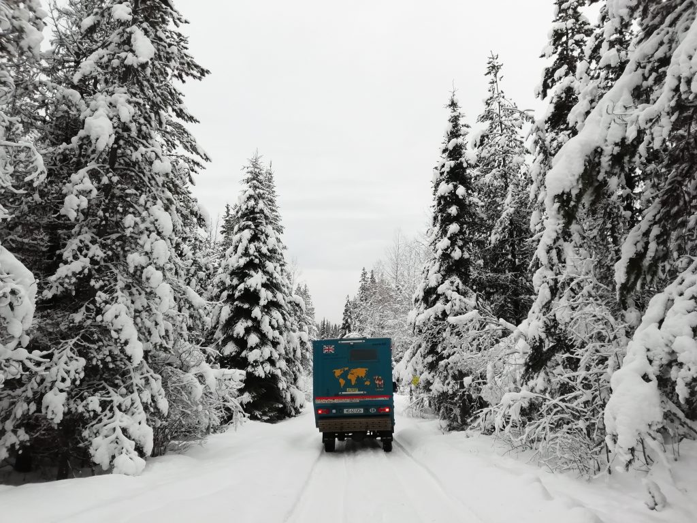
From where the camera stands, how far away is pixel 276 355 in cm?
1914

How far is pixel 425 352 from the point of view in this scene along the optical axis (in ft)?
53.0

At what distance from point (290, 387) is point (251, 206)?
30.0ft

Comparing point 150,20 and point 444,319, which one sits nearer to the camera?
point 150,20

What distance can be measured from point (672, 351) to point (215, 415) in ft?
31.5

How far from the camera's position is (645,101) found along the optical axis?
18.8ft

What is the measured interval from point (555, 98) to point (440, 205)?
668cm

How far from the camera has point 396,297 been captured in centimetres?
2981

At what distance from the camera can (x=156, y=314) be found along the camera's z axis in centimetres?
908

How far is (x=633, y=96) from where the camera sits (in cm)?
506

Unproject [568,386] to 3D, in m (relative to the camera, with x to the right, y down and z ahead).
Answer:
(4.26, 2.42, 8.20)

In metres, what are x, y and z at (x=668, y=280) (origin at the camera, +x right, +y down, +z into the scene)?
(4.38, 0.27, 5.79)

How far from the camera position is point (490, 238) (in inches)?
542

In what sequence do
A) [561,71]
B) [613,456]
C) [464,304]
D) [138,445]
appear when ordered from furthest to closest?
[464,304]
[561,71]
[138,445]
[613,456]

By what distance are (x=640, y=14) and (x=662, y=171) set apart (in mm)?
2014

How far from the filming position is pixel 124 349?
8625 mm

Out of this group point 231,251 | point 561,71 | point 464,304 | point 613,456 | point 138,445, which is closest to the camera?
point 613,456

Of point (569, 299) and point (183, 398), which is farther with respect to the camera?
point (183, 398)

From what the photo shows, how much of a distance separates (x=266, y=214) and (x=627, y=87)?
17.5 metres

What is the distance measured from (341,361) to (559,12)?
11.1 m

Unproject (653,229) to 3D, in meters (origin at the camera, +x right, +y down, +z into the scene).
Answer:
(3.47, -0.36, 4.82)

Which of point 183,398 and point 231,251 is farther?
point 231,251

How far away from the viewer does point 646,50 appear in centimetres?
484
